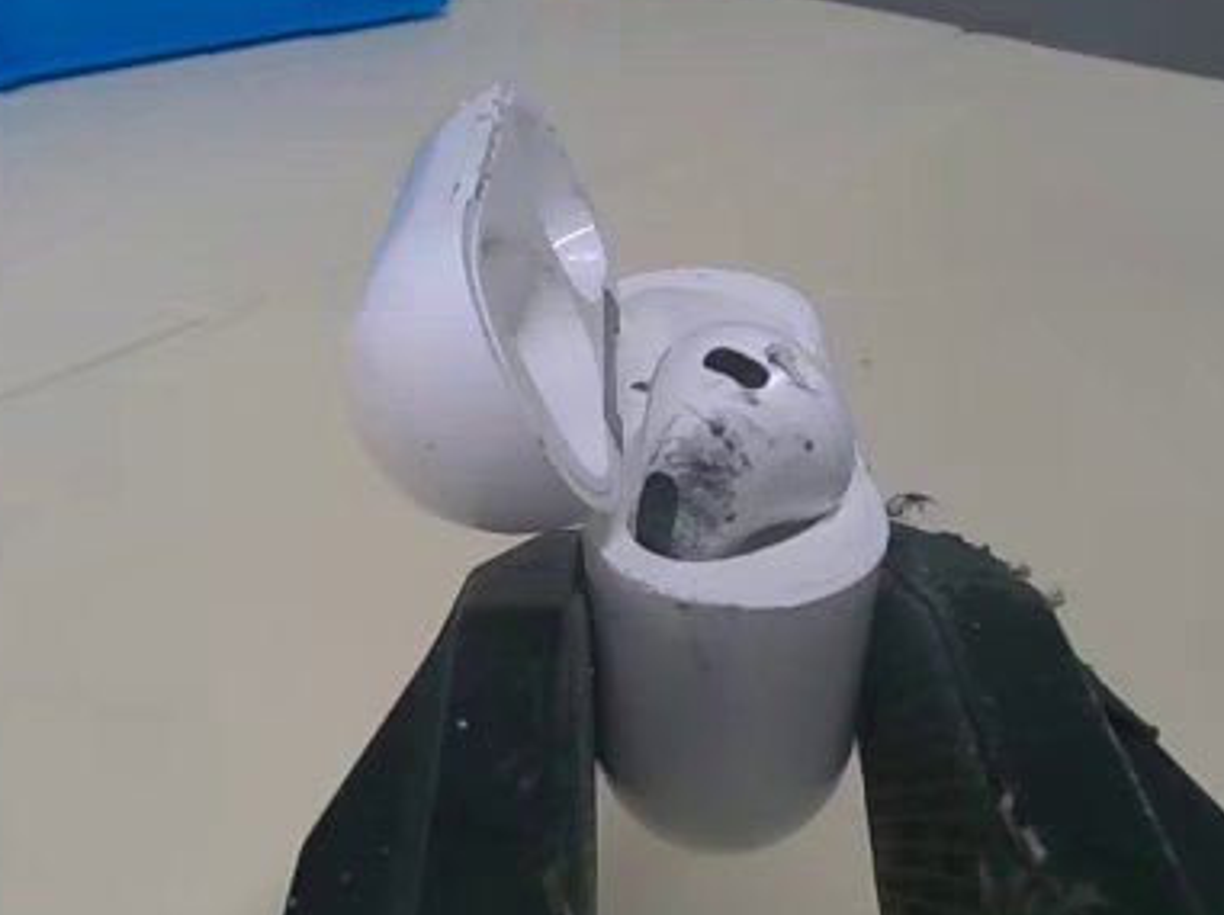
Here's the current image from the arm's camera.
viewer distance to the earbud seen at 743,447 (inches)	3.0
